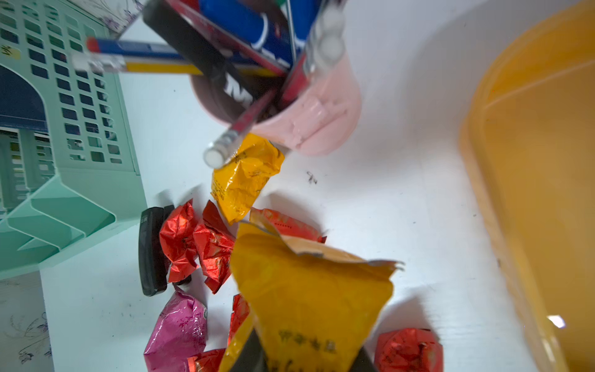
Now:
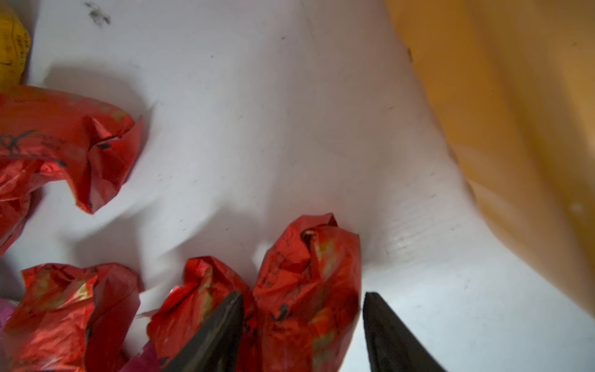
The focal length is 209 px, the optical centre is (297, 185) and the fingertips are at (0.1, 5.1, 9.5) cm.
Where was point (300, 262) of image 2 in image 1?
[411, 354]
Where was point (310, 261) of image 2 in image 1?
[420, 358]
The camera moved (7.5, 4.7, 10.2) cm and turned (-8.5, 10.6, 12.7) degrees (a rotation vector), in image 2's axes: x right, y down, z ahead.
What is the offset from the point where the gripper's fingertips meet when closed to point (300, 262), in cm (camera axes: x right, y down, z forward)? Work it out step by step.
In image 1: (411, 354)
Lens distortion: small
With the camera's turn undone = (411, 354) rotated by (8.5, -10.6, -12.7) degrees = (383, 277)
Parallax in x = 383 - 300 = 83 px
Pixels from centre = 383 - 297 = 86 px
Depth = (focal length × move right - pixels from centre × move ahead) / parallax = (209 × 7.5 - 86 × 10.2) / 83 = (1567.5 - 877.2) / 83 = 690.3 / 83 = 8.3 cm
Right of the camera ≈ 0.1 cm
Down from the camera ≈ 2.9 cm
Offset = (right, down, depth) - fingertips = (0.1, 2.9, 8.3) - (0.1, 5.1, 9.5) = (0.0, -2.2, -1.2) cm
Between the fingers? no
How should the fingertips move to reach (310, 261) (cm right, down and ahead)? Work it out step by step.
In image 1: (420, 358)
Lens distortion: small
With the camera's turn undone = (420, 358) rotated by (8.5, -10.6, -12.7) degrees = (390, 278)
Parallax in x = 390 - 310 = 80 px
Pixels from centre = 390 - 297 = 93 px
Depth = (focal length × move right - pixels from centre × move ahead) / parallax = (209 × 7.5 - 93 × 10.2) / 80 = (1567.5 - 948.6) / 80 = 618.9 / 80 = 7.7 cm
Right of the camera ≈ 0.5 cm
Down from the camera ≈ 2.6 cm
Offset = (right, down, depth) - fingertips = (0.5, 2.6, 7.7) - (0.1, 5.1, 9.5) = (0.4, -2.5, -1.8) cm
Between the fingers? no
